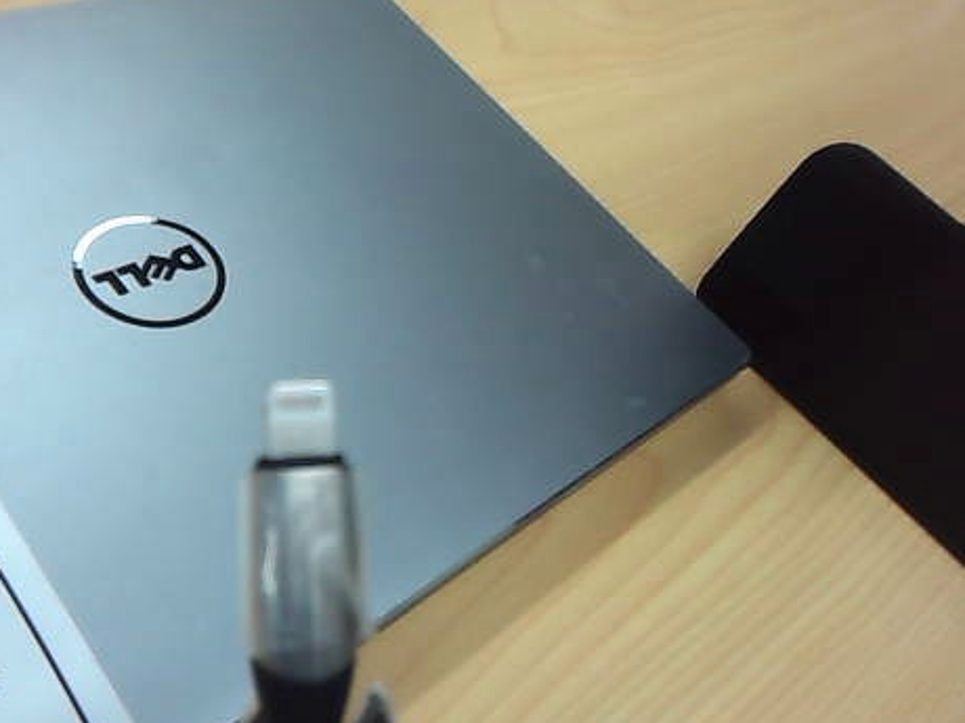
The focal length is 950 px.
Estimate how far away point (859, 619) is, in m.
0.288
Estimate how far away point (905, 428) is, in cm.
31.1
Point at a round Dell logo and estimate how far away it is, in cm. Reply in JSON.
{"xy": [154, 273], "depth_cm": 26.1}
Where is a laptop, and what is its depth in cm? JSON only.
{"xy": [47, 229], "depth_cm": 25.9}
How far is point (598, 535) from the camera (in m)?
0.278
